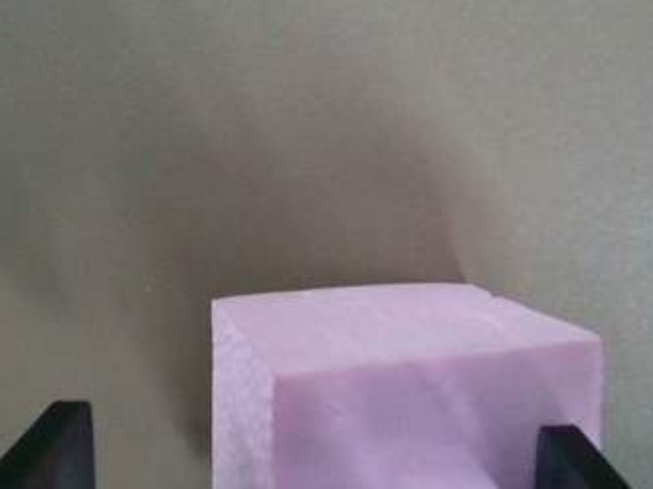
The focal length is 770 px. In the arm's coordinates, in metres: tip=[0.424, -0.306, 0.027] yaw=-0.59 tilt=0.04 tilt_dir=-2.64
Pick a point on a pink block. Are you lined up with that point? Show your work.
Pink block: pixel (382, 410)
Where the gripper would land: (320, 447)
Gap right in the picture ≈ 0.015 m
Gap up in the picture ≈ 0.021 m
Picture right, in the arm's axes = (cos(yaw), sin(yaw)) = (cos(-0.59), sin(-0.59)) = (0.831, -0.556)
Picture up, in the arm's axes = (-sin(yaw), cos(yaw)) = (0.556, 0.831)
Move = gap right × picture right + gap up × picture up = 0.015 × (0.831, -0.556) + 0.021 × (0.556, 0.831) = (0.024, 0.009) m
Target = tip + move = (0.424, -0.306) + (0.024, 0.009) = (0.448, -0.297) m
Length of the move = √(0.024² + 0.009²) = 0.026 m
Lined up (within 0.02 m)? 0.026 ≥ 0.02, so no
